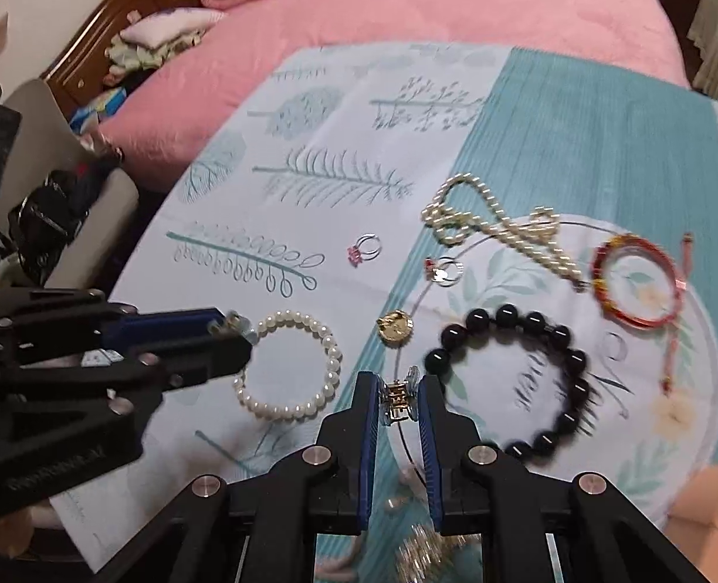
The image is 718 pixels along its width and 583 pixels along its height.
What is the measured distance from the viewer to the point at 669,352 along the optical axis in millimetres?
146

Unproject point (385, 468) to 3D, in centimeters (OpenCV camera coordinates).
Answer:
(1.3, 9.4, 17.5)

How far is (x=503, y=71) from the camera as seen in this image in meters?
0.284

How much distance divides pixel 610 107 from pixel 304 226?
0.286 meters

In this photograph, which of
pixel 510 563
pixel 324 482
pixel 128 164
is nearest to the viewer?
pixel 510 563

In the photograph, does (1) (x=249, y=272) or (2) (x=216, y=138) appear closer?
(1) (x=249, y=272)

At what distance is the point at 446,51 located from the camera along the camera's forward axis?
0.325m

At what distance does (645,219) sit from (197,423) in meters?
0.338

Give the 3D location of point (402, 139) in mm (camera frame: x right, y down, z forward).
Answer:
(33, -125, 275)

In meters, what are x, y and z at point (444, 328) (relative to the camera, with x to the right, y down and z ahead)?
(0.045, 0.020, 0.188)

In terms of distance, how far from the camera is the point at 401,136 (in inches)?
10.90

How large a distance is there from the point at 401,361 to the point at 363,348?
2.4cm

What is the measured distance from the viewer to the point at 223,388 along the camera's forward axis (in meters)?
0.227

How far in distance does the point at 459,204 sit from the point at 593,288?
104 mm

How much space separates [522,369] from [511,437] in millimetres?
37

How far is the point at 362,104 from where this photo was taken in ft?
1.034

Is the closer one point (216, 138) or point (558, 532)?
point (558, 532)

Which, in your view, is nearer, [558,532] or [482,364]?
[558,532]

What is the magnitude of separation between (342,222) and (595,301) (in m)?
0.176

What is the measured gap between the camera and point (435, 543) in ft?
0.453

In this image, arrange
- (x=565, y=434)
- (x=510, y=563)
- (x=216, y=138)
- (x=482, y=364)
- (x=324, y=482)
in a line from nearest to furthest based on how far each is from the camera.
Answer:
1. (x=510, y=563)
2. (x=324, y=482)
3. (x=565, y=434)
4. (x=482, y=364)
5. (x=216, y=138)

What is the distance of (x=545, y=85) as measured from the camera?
0.260 metres

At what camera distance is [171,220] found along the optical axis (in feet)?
1.093
